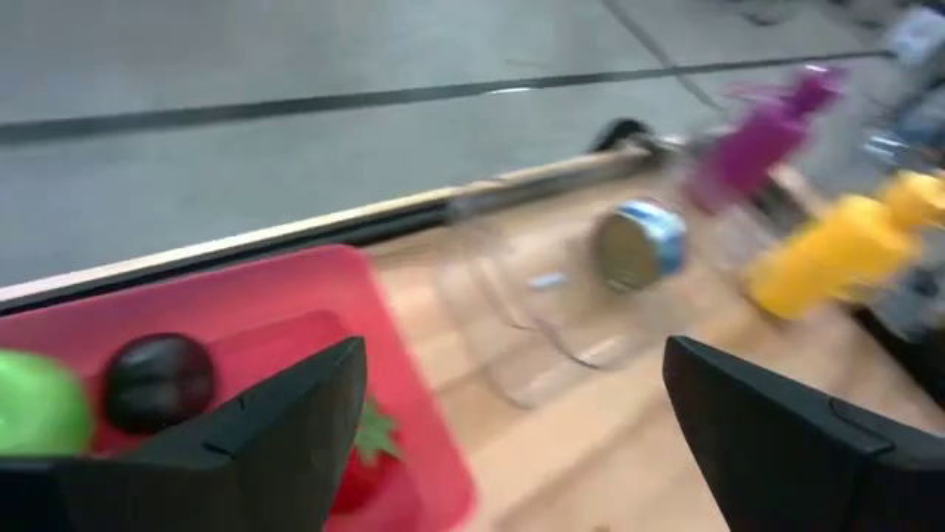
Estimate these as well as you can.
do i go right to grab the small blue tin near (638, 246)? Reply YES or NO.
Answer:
YES
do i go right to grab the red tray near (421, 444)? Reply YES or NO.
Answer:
NO
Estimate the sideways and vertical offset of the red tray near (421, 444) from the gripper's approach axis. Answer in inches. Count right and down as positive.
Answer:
-1.7, 5.7
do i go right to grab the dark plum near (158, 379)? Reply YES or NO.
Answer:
NO
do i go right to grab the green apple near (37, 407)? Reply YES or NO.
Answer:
NO
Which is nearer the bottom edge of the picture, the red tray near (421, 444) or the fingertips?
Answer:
the red tray near (421, 444)
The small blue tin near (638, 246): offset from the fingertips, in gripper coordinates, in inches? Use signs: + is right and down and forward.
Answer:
5.2, 2.7, 12.2
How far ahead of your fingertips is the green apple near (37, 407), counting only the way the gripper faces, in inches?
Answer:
3.4
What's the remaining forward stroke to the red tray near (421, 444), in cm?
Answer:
14.2
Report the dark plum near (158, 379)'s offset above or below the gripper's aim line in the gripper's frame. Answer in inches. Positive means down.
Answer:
3.4
